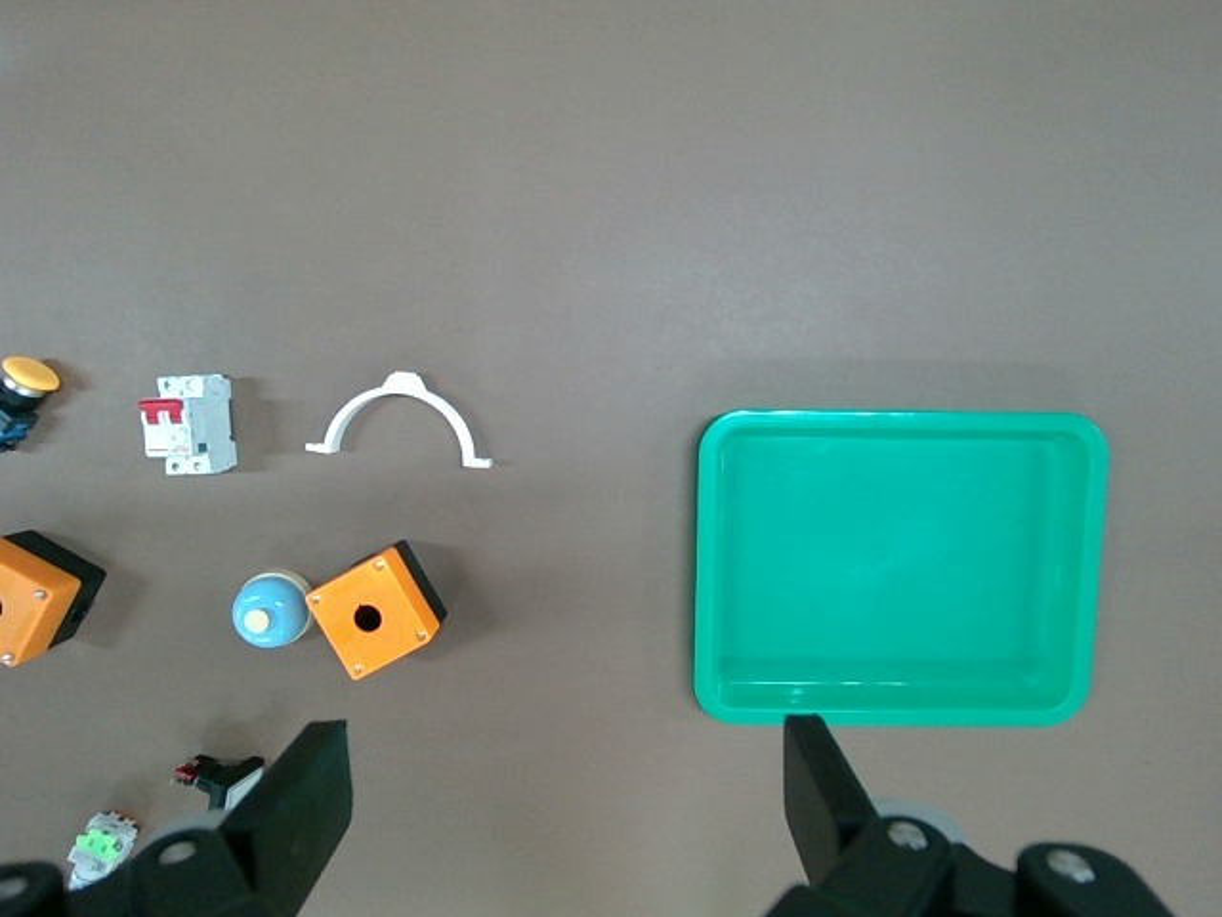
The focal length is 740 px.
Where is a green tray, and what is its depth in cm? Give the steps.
Position in the image: (898, 562)
Endpoints: (697, 566), (1098, 570)
Size in the image = √((1098 - 697)² + (570 - 566)²) = 401 px
True size ≈ 32.6 cm
Depth = focal length · true size / size in the image = 740 · 32.6 / 401 = 60.2 cm
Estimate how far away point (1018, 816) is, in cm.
65.8
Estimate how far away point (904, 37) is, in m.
0.58
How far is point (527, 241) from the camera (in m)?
0.60
